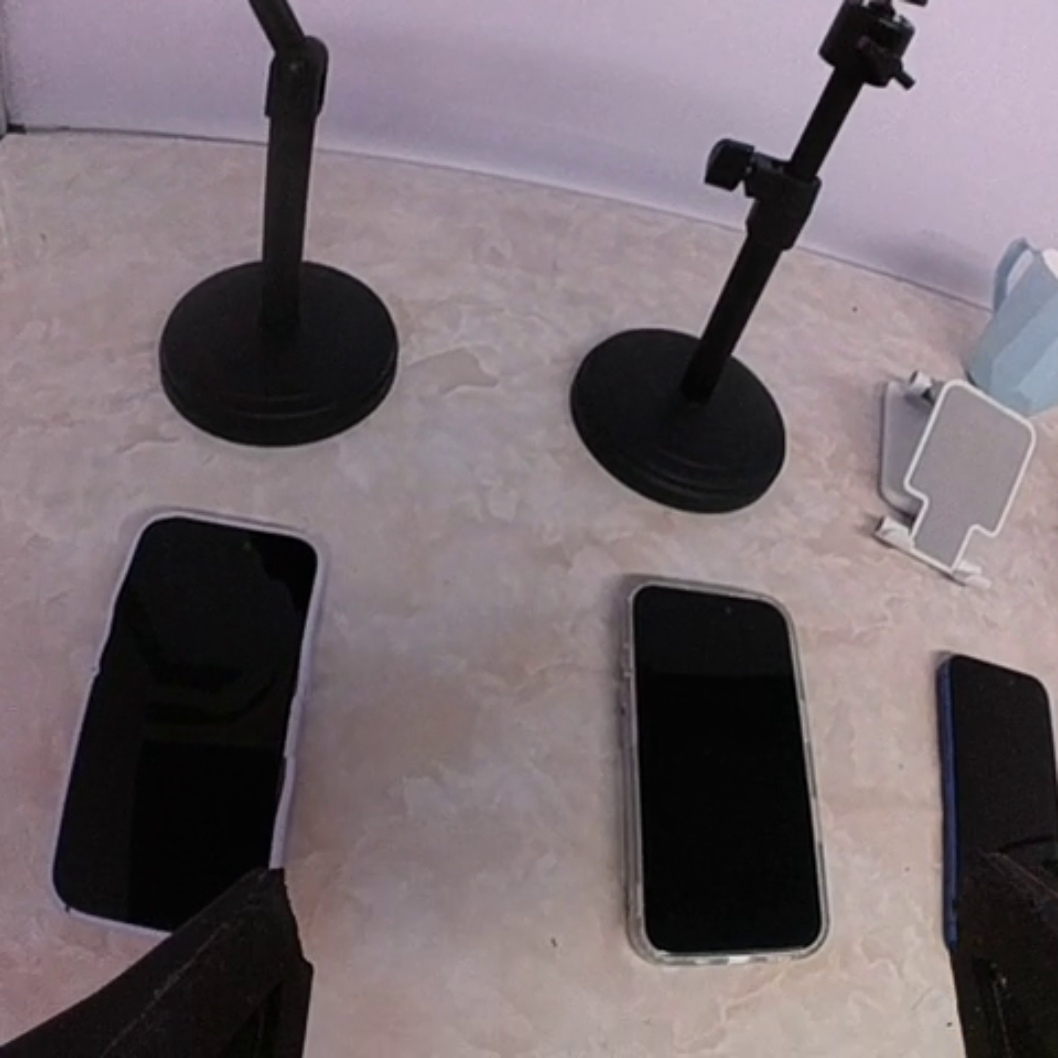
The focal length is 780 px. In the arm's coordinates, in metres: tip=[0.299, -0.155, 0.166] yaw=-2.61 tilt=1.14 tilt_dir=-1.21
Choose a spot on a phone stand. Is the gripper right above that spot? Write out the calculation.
Phone stand: pixel (278, 351)
Where the gripper would land: (450, 984)
Error right in the image ≈ -0.105 m
Error up in the image ≈ 0.237 m
Image right, in the arm's axes = (cos(yaw), sin(yaw)) = (cos(-2.61), sin(-2.61)) = (-0.862, -0.507)
Image up, in the arm's axes = (-sin(yaw), cos(yaw)) = (0.507, -0.862)
Move = error right × image right + error up × image up = -0.105 × (-0.862, -0.507) + 0.237 × (0.507, -0.862) = (0.211, -0.151) m
Goal = tip + move = (0.299, -0.155) + (0.211, -0.151) = (0.510, -0.306) m
Distance to move = √(0.211² + (-0.151)²) = 0.259 m
Lined up (within 0.02 m)? 0.259 ≥ 0.02, so no
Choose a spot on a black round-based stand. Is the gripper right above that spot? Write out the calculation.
Black round-based stand: pixel (710, 457)
Where the gripper would land: (450, 984)
Error right in the image ≈ 0.095 m
Error up in the image ≈ 0.226 m
Image right, in the arm's axes = (cos(yaw), sin(yaw)) = (cos(-2.61), sin(-2.61)) = (-0.862, -0.507)
Image up, in the arm's axes = (-sin(yaw), cos(yaw)) = (0.507, -0.862)
Move = error right × image right + error up × image up = 0.095 × (-0.862, -0.507) + 0.226 × (0.507, -0.862) = (0.033, -0.243) m
Goal = tip + move = (0.299, -0.155) + (0.033, -0.243) = (0.332, -0.398) m
Distance to move = √(0.033² + (-0.243)²) = 0.245 m
Lined up (within 0.02 m)? 0.245 ≥ 0.02, so no
